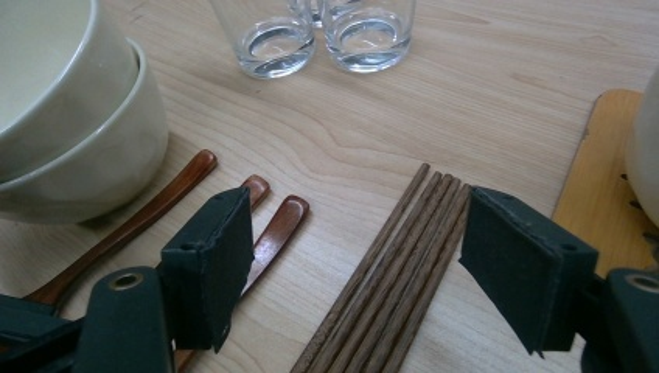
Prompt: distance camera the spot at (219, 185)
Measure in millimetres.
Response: 208 mm

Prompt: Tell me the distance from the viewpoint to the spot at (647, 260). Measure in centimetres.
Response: 14.6 cm

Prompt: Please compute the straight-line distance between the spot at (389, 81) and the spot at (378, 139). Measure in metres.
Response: 0.054 m

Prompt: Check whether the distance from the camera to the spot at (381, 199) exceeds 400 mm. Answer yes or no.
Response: no

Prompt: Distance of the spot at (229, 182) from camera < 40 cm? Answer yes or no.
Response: yes

